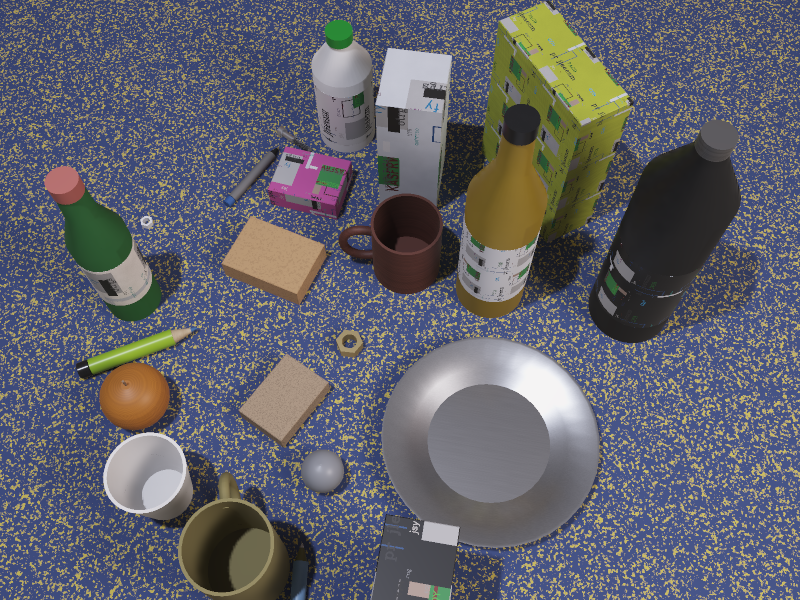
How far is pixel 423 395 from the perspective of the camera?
0.898 metres

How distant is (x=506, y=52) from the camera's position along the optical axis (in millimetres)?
874

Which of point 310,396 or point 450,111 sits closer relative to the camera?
point 310,396

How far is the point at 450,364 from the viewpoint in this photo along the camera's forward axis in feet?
2.987

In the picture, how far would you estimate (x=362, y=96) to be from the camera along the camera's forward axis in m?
0.973

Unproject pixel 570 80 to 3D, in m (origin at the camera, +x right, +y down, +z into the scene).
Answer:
(0.165, -0.212, 0.823)

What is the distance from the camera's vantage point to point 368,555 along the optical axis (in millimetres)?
835

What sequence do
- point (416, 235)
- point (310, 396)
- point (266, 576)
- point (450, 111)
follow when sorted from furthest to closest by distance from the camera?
point (450, 111)
point (416, 235)
point (310, 396)
point (266, 576)

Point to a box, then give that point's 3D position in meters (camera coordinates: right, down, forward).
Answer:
(284, 400), at (-0.120, 0.104, 0.884)

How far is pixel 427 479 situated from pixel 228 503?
0.210m

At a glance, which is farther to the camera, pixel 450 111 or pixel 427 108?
pixel 450 111

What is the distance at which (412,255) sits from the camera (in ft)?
2.909

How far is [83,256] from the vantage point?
82.4 cm

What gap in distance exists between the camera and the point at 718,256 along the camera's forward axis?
0.986 metres

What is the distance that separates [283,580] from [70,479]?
0.818ft

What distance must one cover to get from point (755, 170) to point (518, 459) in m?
0.478

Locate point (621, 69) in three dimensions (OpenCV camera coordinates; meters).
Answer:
(0.289, -0.301, 1.112)

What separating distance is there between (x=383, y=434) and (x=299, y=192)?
12.01 inches
